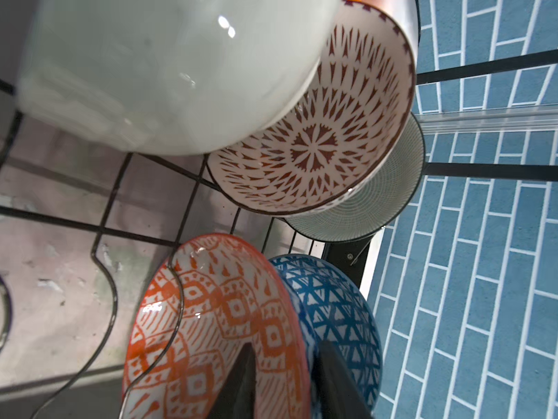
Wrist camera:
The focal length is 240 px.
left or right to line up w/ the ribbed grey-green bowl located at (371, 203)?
right
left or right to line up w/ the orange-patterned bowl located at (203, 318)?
left
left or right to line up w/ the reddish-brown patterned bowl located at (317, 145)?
right
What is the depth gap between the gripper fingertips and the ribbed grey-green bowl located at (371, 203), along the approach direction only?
9.7 centimeters
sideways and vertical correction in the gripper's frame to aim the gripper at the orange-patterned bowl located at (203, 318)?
4.6 centimeters to the left, then 2.2 centimeters down
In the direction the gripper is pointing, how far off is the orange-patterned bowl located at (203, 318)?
3.4 centimeters
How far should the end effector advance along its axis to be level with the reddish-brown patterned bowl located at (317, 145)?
10.2 centimeters
